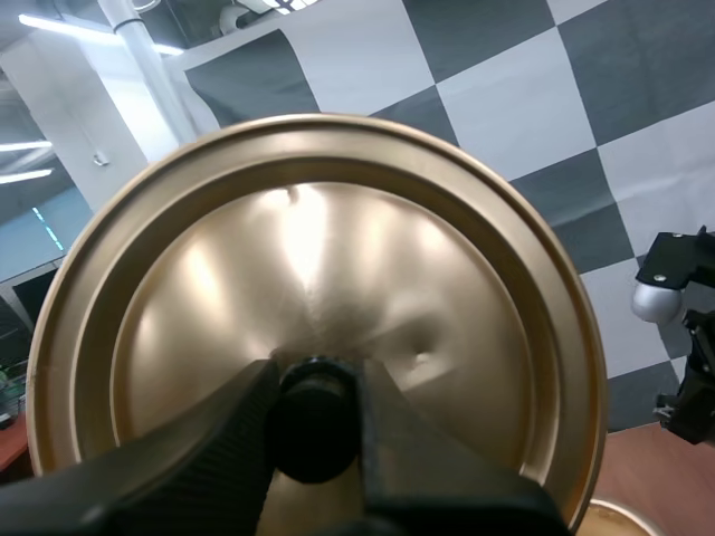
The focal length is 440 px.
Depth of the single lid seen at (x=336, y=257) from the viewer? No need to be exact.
About 15 cm.
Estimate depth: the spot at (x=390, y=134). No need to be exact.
About 15 cm.
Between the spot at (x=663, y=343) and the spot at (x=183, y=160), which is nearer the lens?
The spot at (x=183, y=160).
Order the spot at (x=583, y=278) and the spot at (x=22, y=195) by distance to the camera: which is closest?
The spot at (x=583, y=278).
